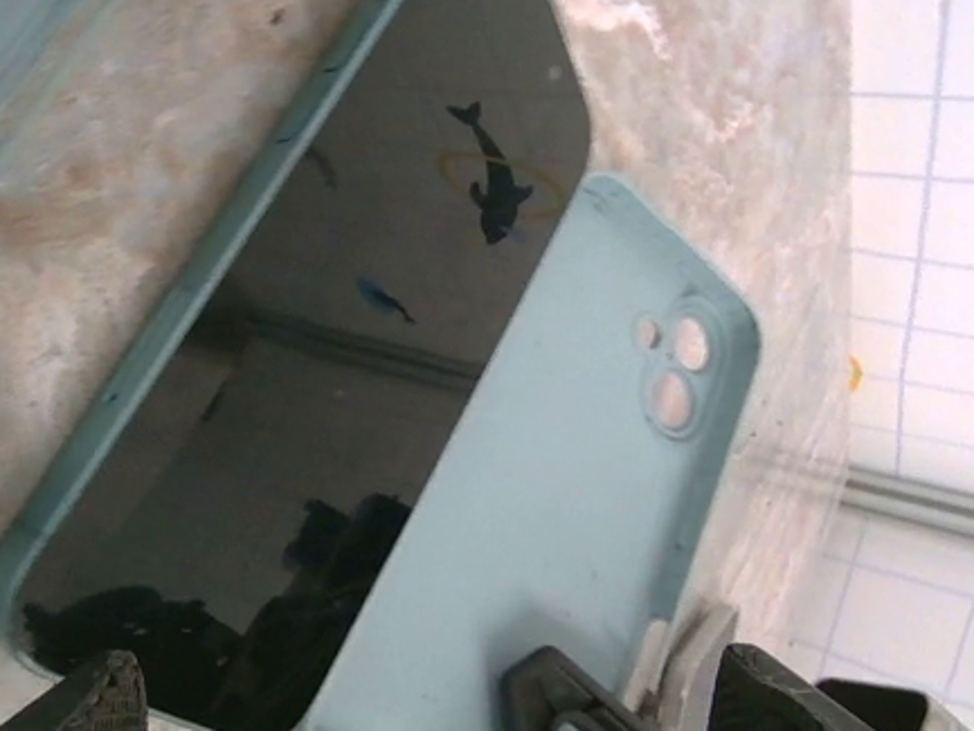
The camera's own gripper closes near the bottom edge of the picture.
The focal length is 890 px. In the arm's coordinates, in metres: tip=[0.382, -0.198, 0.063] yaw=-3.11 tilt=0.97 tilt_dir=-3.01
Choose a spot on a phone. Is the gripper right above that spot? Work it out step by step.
Phone: pixel (210, 529)
Where the gripper would land: (140, 560)
Offset right in the image ≈ 0.012 m
Offset up in the image ≈ -0.001 m
Image right, in the arm's axes = (cos(yaw), sin(yaw)) = (cos(-3.11), sin(-3.11)) = (-1.000, -0.032)
Image up, in the arm's axes = (-sin(yaw), cos(yaw)) = (0.032, -1.000)
Move = offset right · image right + offset up · image up = 0.012 · (-1.000, -0.032) + (-0.001) · (0.032, -1.000) = (-0.012, 0.001) m
New position = tip + move = (0.382, -0.198) + (-0.012, 0.001) = (0.370, -0.197) m
Distance to move = √((-0.012)² + 0.001²) = 0.012 m
Lined up (within 0.02 m)? 0.012 < 0.02, so yes
